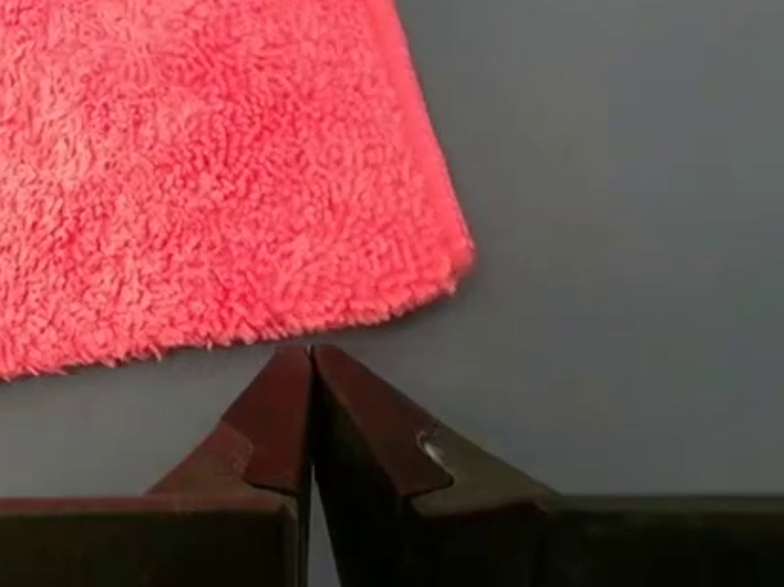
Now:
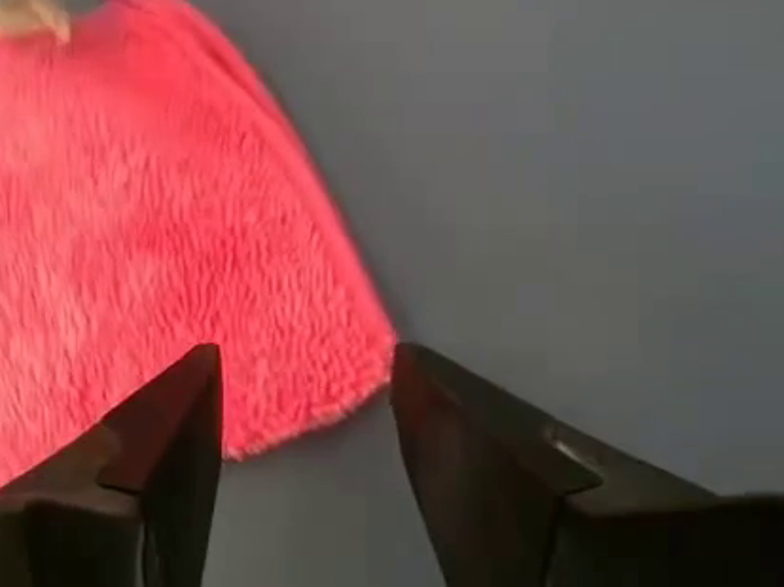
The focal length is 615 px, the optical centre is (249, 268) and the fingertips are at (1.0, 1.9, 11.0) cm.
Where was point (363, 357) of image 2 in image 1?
[429, 256]
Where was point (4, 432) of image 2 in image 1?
out of view
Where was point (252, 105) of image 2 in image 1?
out of view
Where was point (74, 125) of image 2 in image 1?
out of view
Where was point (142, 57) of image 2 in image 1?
out of view
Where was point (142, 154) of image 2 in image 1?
out of view
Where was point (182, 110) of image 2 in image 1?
out of view
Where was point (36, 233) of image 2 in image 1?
[49, 44]
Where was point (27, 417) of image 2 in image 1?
out of view
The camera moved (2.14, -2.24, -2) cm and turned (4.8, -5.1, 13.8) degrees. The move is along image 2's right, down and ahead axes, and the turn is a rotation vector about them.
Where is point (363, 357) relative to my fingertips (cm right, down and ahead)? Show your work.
In image 1: (429, 256)
Lens distortion: small
With the camera's turn undone = (429, 256) rotated by (-4.8, 5.1, -13.8) degrees = (487, 257)
Shift in x = 487 − 363 = 124 px
Pixels from centre = 487 − 249 = 238 px
Depth = (focal length × move right − pixels from centre × move ahead) / shift = (615 × 2.14 − 238 × (-2)) / 124 = (1316.1 − (-476)) / 124 = 1792.1 / 124 = 14.5 cm
Right of the camera = (x − centre x) × depth / focal length = (363 − 249) × 14.5 / 615 = 2.7 cm
Down from the camera = (y − centre y) × depth / focal length = (357 − 268) × 14.5 / 615 = 2.1 cm
From the fingertips = (right, down, depth) − fingertips = (2.7, 2.1, 14.5) − (1.0, 1.9, 11.0) = (1.7, 0.2, 3.5) cm
Between the fingers? no
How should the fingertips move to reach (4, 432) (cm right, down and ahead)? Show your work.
In image 1: out of view, so can't triangulate
Estimated depth ≈ 15.8 cm
Right of the camera = (x − centre x) × depth / focal length = (4 − 249) × 15.8 / 615 = -6.3 cm
Down from the camera = (y − centre y) × depth / focal length = (432 − 268) × 15.8 / 615 = 4.2 cm
From the fingertips = (right, down, depth) − fingertips = (-6.3, 4.2, 15.8) − (1.0, 1.9, 11.0) = (-7.3, 2.3, 4.8) cm
Between the fingers? no
